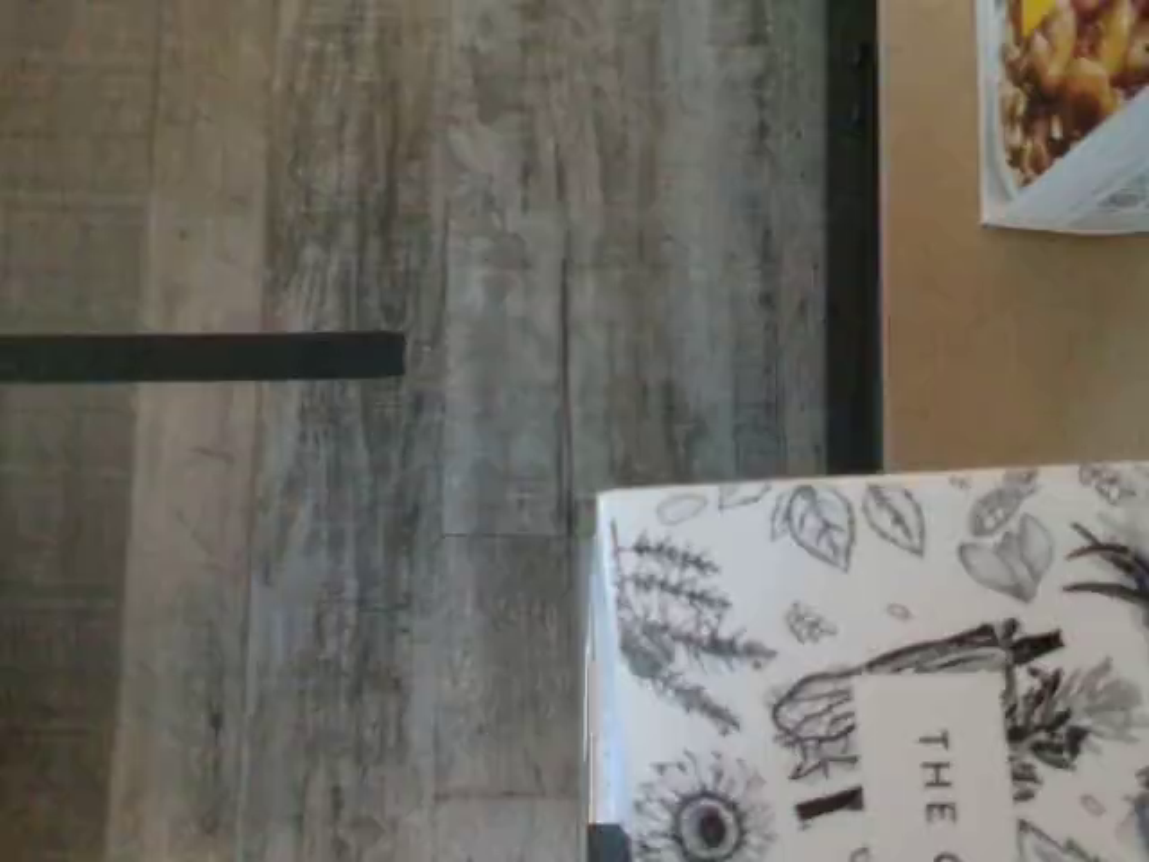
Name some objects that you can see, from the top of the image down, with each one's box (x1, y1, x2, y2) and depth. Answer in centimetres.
food box: [975, 0, 1149, 233], 30.2 cm
black strip: [826, 0, 881, 474], 41.3 cm
black strip: [0, 332, 406, 384], 42.6 cm

